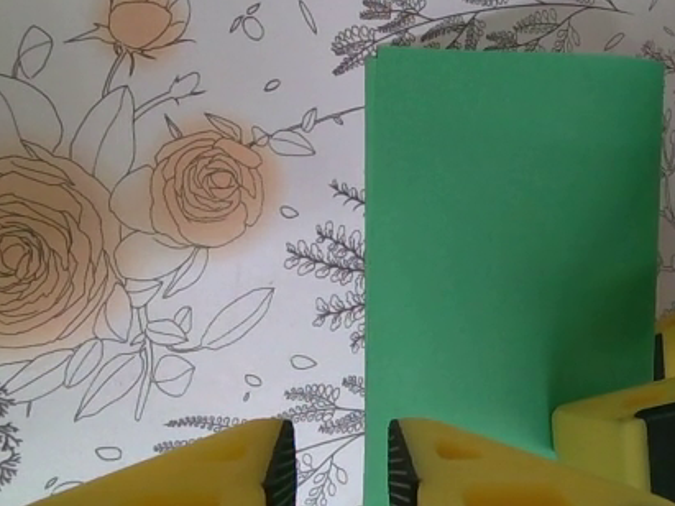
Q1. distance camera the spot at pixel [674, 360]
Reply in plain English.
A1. The spot at pixel [674, 360] has a depth from the camera of 7.9 in.

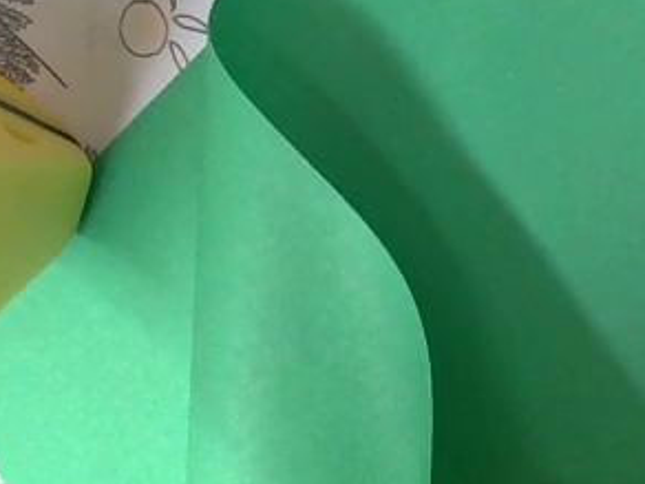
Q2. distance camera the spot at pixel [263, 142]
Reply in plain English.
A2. The spot at pixel [263, 142] has a depth from the camera of 4.1 in.

